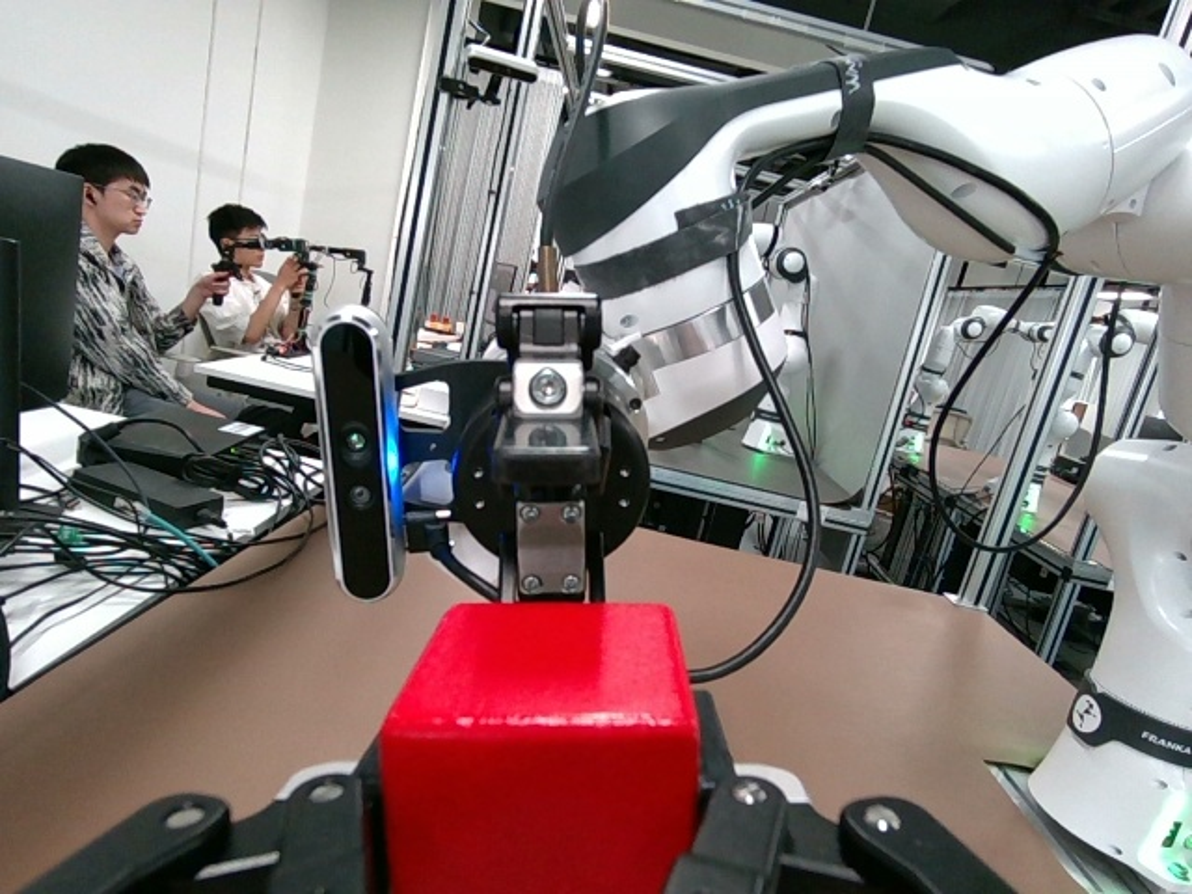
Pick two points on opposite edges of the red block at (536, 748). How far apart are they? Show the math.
Physical size ≈ 5.1 cm
Edges: (380, 748), (697, 748)
Size in the image = 697 − 380 = 317 px
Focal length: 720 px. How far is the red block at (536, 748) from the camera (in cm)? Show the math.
Depth = focal length × physical size / size in the image = 720 × 5.1 / 317 = 11.6 cm
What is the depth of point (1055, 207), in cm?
40.7
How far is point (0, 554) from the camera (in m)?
0.74
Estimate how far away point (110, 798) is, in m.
0.50
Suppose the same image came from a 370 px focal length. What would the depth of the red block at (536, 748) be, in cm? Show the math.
Depth = focal length × physical size / size in the image = 370 × 5.1 / 317 = 6.0 cm
